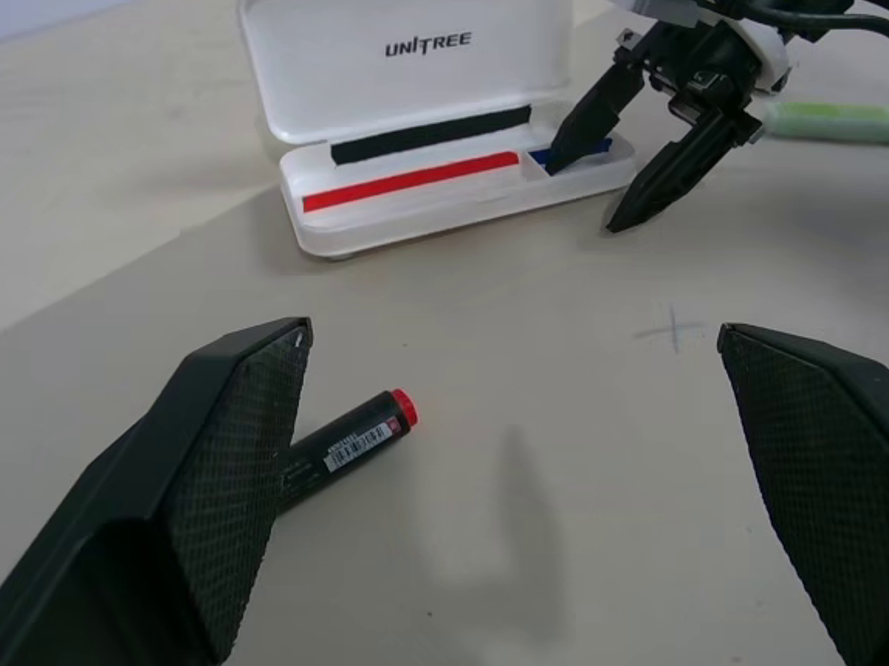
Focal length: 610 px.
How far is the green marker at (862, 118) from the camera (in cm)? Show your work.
Real span ≈ 2.4 cm
Opposite edges: (862, 144), (863, 105)
Span in the image = √((863 − 862)² + (144 − 105)²) = 39 px
Distance = focal length × real span / span in the image = 610 × 2.4 / 39 = 37.5 cm
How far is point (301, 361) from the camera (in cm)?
9.9
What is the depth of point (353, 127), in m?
0.345
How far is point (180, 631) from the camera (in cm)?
6.4
